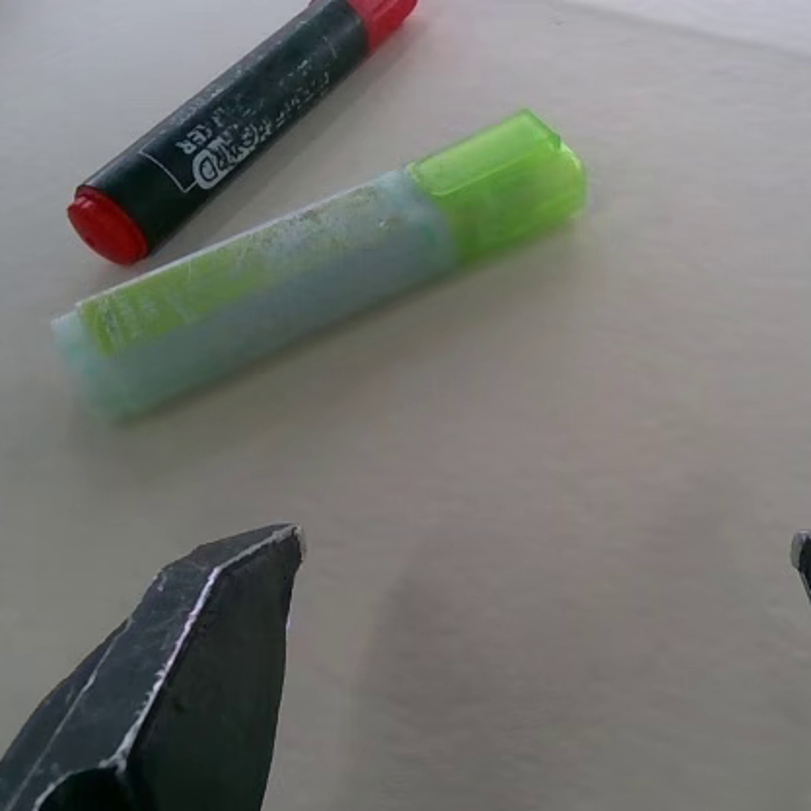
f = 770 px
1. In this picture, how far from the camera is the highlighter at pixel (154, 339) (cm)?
About 14.4 centimeters.
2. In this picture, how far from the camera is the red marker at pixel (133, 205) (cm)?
About 16.2 centimeters.
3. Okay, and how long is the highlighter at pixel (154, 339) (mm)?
Around 109 millimeters, longest side.
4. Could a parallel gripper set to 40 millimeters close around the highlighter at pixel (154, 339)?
yes
